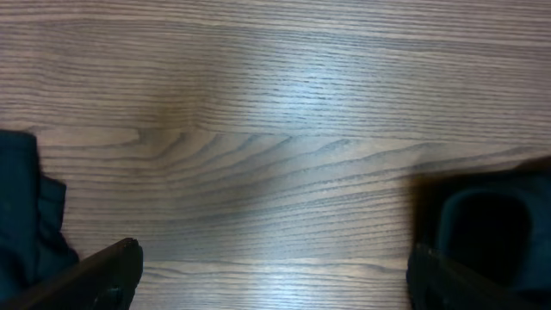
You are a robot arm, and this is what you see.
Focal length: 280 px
Does the black garment at pixel (37, 255) appear on the left or right relative to the tool tip?
left
After a 80 mm push forward along its pointing axis, is the end effector still shy of the black garment at pixel (37, 255)? (yes/no)
Yes
